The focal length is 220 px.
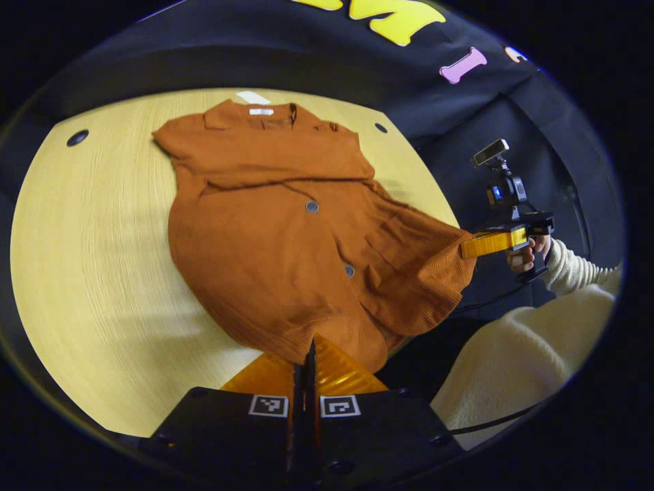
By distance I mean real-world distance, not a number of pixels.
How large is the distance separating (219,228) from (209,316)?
5.36 inches

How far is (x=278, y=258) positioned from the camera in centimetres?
29.8

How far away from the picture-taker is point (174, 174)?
27.7 centimetres

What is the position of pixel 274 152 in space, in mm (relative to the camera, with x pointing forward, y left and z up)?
(352, 91, 191)

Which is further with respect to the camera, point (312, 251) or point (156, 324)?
point (312, 251)

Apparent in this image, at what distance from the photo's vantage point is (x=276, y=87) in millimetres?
436

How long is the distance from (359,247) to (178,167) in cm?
35.2

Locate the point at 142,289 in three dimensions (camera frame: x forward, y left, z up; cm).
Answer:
(19.2, 22.5, -6.0)

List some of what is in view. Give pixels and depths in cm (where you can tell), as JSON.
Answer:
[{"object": "garment", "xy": [284, 232], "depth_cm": 32.3}, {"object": "collar", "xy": [257, 112], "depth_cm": 38.7}, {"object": "table", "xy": [93, 273]}]

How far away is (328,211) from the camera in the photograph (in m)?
0.385

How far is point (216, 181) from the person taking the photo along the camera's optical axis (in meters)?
0.293

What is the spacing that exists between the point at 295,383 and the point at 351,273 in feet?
0.945

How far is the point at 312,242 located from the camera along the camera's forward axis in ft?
1.124

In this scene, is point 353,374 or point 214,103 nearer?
point 353,374

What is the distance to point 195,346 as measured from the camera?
0.678ft

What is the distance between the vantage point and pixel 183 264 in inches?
9.17

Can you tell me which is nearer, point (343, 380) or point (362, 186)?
point (343, 380)

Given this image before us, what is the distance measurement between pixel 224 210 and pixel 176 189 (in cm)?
9.6
